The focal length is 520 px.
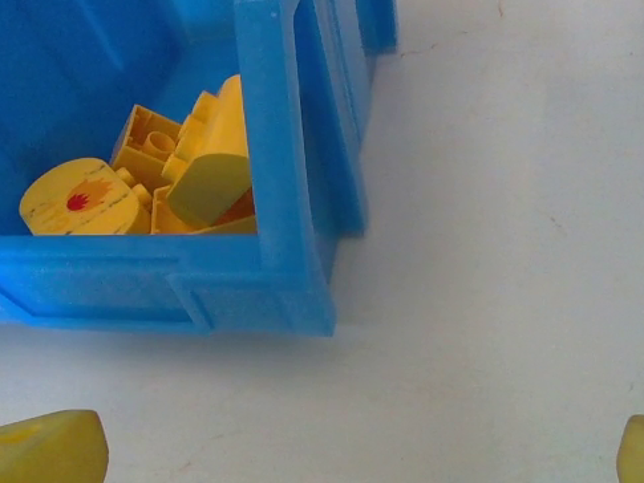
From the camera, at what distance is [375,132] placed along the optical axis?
25.3cm

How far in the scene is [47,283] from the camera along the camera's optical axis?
16.8cm

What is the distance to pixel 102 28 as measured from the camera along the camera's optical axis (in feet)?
0.880

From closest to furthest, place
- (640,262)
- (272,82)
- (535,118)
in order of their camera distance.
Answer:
(272,82) → (640,262) → (535,118)

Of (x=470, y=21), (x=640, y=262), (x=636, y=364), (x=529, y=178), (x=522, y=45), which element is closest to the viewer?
(x=636, y=364)

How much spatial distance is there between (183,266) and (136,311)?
0.116 ft

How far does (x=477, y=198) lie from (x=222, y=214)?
0.103 m

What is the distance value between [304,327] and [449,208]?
0.291 feet

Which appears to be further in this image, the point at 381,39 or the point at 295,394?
the point at 381,39

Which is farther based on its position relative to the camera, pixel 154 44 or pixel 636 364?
pixel 154 44

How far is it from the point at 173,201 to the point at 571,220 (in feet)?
0.479

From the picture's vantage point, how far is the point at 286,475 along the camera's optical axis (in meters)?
0.157

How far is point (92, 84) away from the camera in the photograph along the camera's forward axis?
0.856 ft

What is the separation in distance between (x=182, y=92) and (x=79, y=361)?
6.55 inches

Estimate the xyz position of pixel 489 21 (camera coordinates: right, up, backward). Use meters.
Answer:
(0.096, 0.126, -0.296)

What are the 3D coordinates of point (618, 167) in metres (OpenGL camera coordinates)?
(0.121, 0.030, -0.206)

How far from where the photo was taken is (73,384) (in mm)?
196

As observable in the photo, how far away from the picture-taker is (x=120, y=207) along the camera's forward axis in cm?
20.1

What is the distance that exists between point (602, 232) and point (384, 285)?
0.274 ft

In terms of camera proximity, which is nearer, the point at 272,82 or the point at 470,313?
the point at 272,82

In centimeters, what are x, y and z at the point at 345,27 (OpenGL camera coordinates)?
(0.9, 8.3, -20.2)

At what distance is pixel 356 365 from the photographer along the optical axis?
0.575ft

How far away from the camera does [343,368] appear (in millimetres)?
176
